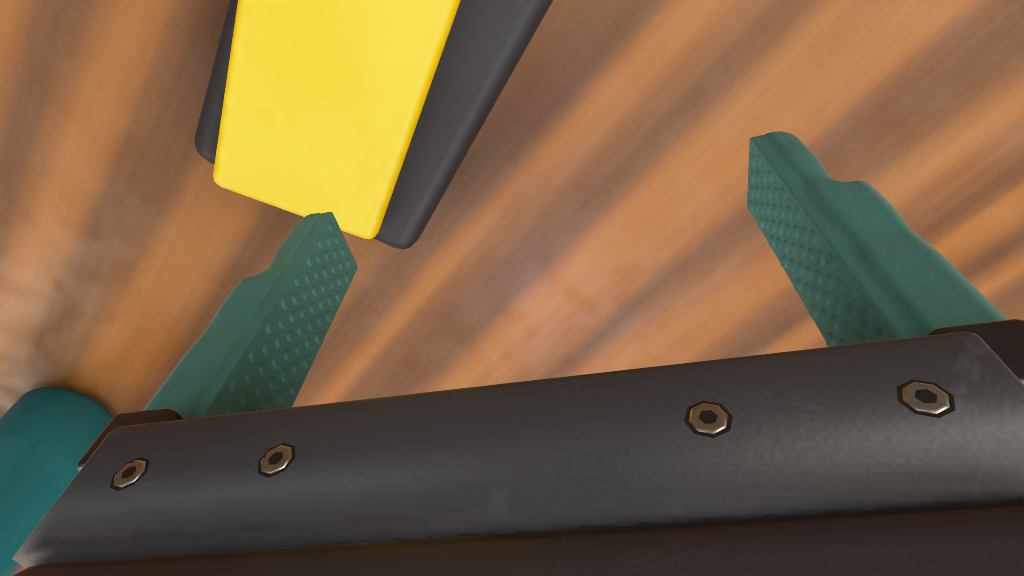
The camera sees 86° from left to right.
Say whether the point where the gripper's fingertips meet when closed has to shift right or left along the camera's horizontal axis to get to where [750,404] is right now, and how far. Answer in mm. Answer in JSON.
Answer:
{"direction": "right", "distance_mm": 19}

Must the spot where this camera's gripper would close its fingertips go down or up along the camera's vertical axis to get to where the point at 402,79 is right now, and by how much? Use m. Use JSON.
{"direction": "up", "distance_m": 0.044}

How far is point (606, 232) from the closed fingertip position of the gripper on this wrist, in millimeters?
127

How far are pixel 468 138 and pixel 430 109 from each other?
1.7 cm

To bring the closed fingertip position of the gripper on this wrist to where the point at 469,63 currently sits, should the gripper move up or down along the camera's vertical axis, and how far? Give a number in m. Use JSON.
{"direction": "up", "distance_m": 0.052}

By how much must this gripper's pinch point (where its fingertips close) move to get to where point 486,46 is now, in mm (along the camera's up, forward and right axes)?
(56, 28, -14)

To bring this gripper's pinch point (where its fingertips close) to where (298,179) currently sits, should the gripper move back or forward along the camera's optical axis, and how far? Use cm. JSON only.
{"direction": "forward", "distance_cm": 4.2}

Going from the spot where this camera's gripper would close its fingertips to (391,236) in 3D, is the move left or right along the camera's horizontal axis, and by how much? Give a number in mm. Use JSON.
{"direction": "left", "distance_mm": 54}

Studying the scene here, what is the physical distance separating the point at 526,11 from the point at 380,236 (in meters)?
0.100

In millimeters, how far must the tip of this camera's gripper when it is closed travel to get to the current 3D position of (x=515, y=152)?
104

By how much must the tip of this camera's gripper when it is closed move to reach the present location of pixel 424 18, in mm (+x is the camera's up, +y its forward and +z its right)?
(58, 12, -32)

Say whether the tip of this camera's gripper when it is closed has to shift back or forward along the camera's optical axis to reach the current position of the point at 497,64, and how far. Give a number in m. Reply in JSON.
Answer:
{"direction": "forward", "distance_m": 0.032}

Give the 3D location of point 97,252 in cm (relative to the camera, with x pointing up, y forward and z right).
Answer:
(1.8, 27.7, -20.8)

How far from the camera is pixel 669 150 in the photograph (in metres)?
0.247

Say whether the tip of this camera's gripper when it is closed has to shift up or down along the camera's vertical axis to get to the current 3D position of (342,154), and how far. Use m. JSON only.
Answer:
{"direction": "up", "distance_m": 0.024}

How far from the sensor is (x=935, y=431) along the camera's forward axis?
0.052 metres

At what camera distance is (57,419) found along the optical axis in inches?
12.43

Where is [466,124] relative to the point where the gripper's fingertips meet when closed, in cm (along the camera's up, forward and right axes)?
(3.6, 4.3, -2.2)

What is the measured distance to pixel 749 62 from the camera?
0.738ft
